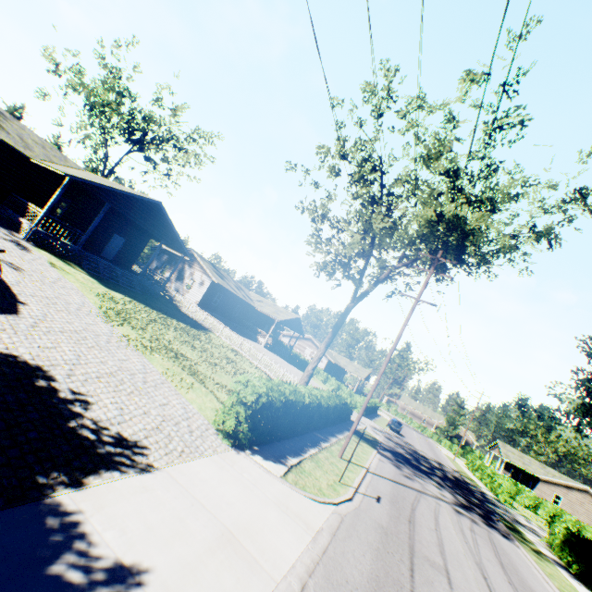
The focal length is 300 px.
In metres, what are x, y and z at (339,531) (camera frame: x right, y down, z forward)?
(1.19, 6.38, 8.02)

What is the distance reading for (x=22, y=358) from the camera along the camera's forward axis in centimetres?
707

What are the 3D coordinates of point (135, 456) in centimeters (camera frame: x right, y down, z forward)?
(-346, 346, 639)

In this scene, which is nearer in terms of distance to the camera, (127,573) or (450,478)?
(127,573)

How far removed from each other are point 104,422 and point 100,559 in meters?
3.39

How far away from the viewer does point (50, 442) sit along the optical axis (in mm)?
5383

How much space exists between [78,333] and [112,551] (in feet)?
26.2

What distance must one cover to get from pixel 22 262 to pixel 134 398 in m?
9.82

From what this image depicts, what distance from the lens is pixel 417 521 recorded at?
1211cm

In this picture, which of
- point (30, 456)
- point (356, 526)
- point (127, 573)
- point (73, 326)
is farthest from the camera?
point (73, 326)

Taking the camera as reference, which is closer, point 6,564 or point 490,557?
point 6,564

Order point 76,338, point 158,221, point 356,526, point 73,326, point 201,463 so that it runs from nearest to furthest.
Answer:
point 201,463, point 356,526, point 76,338, point 73,326, point 158,221

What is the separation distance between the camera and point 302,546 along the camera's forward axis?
653 cm

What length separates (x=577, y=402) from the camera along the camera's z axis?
51.9ft

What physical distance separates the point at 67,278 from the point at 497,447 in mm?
68453

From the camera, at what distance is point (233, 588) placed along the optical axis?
15.1ft

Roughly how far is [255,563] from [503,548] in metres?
17.1

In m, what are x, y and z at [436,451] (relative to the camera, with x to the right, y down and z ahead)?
(22.13, 24.62, 46.75)

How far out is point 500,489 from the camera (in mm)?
32469

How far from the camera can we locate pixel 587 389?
48.9 feet

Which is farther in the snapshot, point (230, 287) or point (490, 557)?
point (230, 287)

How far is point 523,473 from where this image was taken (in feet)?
172

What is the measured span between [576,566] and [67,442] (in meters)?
28.3
